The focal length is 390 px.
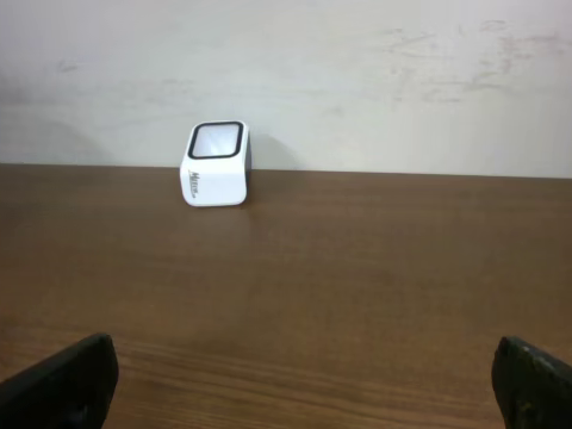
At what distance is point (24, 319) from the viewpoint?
37.4 cm

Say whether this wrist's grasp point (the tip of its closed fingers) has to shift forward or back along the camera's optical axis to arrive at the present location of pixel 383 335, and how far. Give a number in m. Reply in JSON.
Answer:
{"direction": "forward", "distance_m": 0.226}

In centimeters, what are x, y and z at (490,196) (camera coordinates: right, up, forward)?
(28.3, 2.6, 52.1)

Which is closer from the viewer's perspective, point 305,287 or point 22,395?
point 22,395

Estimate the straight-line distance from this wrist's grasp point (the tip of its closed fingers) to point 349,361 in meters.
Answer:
0.23

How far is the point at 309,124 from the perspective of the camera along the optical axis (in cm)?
60.4

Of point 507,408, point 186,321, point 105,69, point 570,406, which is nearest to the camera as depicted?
point 570,406

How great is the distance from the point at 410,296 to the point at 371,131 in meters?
0.30

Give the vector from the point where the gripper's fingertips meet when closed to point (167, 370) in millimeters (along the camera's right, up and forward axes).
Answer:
(-97, -88, 214)

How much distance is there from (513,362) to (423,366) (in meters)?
0.23

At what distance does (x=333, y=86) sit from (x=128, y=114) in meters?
0.36

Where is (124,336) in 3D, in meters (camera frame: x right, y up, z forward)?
(-0.141, -0.107, 0.345)

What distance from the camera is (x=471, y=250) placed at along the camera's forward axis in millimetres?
414

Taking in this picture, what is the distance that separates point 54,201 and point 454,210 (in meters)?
0.59

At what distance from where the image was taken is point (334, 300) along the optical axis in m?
0.36

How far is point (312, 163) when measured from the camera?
635 millimetres

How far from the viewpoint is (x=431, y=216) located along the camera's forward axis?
0.48 metres

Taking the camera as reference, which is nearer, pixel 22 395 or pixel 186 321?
pixel 22 395

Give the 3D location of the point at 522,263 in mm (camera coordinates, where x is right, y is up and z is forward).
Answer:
(245, -51, 387)

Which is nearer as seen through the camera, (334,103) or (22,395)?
(22,395)

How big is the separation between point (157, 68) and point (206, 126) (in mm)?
132

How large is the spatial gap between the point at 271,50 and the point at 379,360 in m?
0.45

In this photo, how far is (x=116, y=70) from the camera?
638 millimetres

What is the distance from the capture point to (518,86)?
505 millimetres

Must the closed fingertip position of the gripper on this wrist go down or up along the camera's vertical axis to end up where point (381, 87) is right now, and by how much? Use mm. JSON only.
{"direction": "up", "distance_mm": 217}

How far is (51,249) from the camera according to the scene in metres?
0.48

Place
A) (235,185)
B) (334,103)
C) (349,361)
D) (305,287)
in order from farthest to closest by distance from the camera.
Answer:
(334,103) → (235,185) → (305,287) → (349,361)
